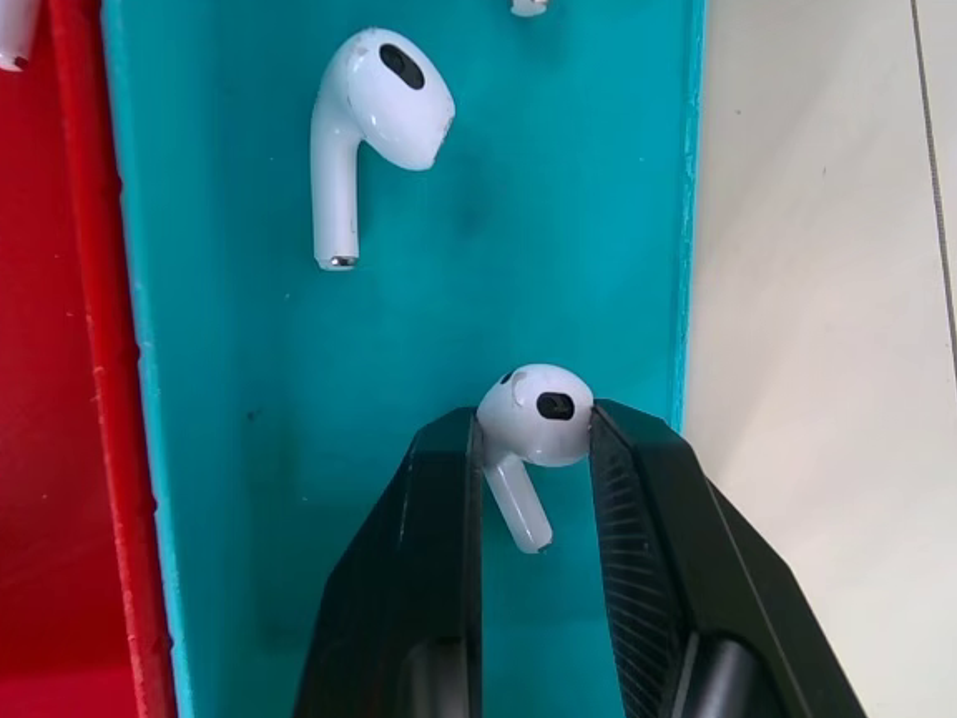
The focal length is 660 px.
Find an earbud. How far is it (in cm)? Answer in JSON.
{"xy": [382, 92], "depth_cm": 9.2}
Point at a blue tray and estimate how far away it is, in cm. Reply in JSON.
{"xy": [537, 246], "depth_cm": 12.3}
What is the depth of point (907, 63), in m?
0.135
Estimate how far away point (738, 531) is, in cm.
6.7
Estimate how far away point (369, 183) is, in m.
0.116
